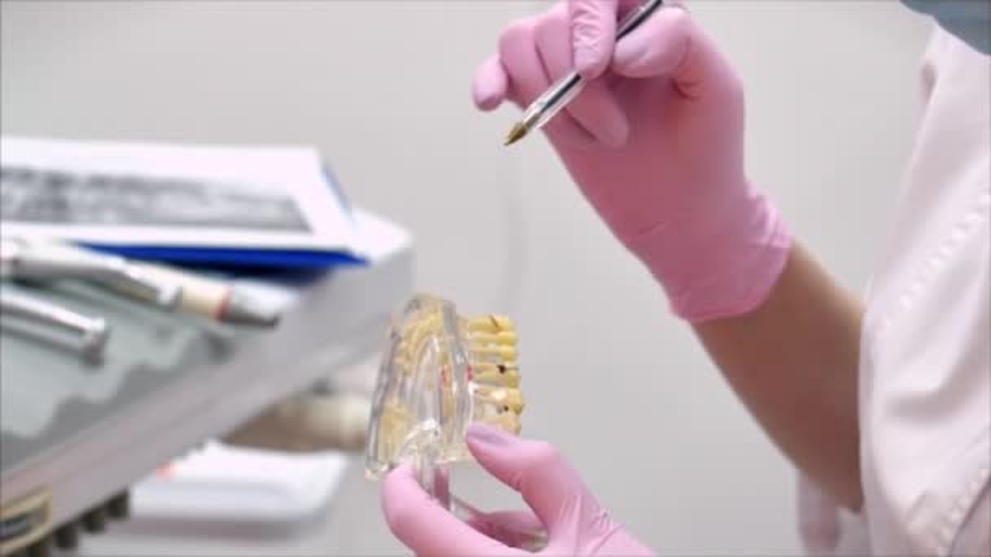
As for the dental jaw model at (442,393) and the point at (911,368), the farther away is the point at (911,368).
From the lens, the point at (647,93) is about 899 millimeters away.
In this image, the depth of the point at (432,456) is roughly 687 millimeters.
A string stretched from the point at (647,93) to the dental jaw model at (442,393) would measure 254 millimeters.
